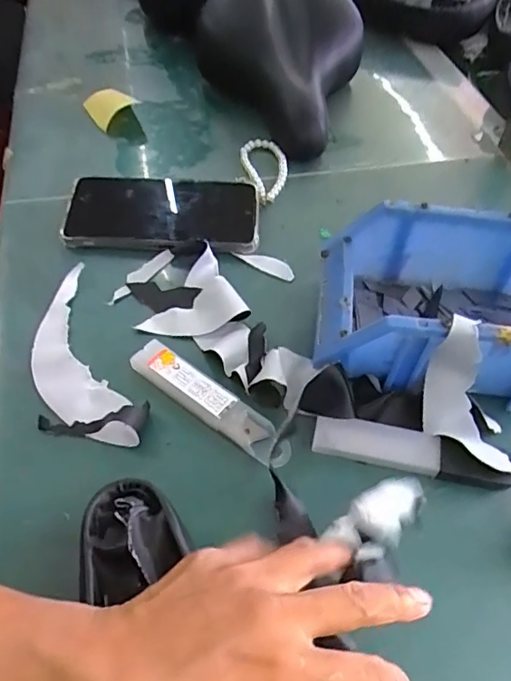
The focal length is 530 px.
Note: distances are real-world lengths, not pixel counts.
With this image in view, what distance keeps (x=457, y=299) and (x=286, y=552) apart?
0.923ft

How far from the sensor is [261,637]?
0.630ft

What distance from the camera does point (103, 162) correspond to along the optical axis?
558 millimetres

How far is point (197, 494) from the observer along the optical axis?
0.32m

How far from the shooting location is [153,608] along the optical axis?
0.21 metres

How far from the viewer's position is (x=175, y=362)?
37.1 centimetres

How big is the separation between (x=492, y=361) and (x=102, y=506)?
251mm

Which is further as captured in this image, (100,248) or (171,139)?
(171,139)

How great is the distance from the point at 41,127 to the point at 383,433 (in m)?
0.52

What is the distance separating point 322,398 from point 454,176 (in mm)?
369

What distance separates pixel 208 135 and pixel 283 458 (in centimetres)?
38.7

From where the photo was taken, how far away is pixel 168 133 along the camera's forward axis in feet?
2.00

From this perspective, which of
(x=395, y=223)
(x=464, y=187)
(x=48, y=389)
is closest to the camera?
(x=48, y=389)

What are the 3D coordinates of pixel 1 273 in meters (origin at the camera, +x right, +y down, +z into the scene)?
(-0.201, -0.053, 0.422)

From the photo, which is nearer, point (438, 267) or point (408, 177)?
point (438, 267)

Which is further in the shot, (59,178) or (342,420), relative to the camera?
(59,178)

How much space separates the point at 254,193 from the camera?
483 millimetres

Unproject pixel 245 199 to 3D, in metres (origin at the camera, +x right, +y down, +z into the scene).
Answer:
(-0.008, -0.126, 0.475)

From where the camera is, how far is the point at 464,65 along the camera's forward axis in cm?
81.0

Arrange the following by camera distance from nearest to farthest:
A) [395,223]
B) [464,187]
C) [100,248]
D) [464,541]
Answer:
[464,541], [395,223], [100,248], [464,187]

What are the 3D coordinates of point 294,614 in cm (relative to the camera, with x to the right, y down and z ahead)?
(1.5, 10.7, 20.8)

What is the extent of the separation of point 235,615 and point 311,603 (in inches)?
1.36

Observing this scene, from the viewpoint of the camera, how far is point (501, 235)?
38.6 cm
